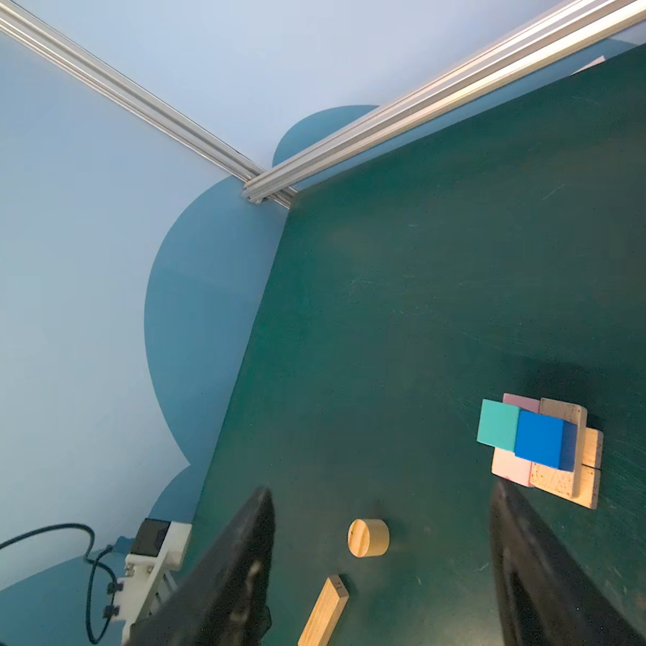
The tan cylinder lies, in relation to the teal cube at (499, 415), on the left side of it in the image.
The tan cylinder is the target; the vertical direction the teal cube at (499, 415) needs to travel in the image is down.
